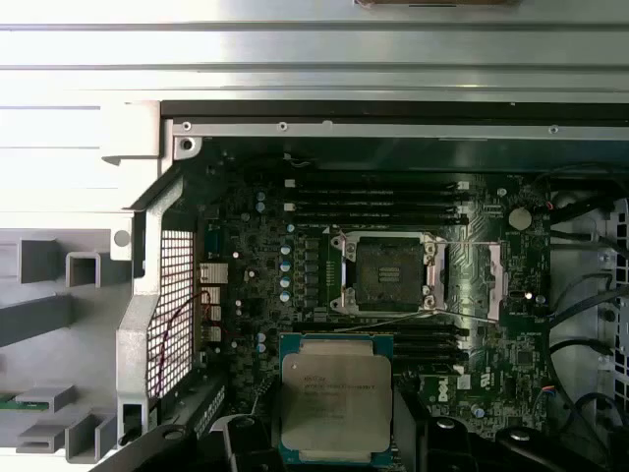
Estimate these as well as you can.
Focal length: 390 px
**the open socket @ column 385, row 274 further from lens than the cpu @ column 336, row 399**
yes

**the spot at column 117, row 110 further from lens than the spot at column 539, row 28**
no

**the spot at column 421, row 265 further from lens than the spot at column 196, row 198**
yes

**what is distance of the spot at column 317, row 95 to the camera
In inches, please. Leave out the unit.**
14.6

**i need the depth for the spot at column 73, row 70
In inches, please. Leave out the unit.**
14.7

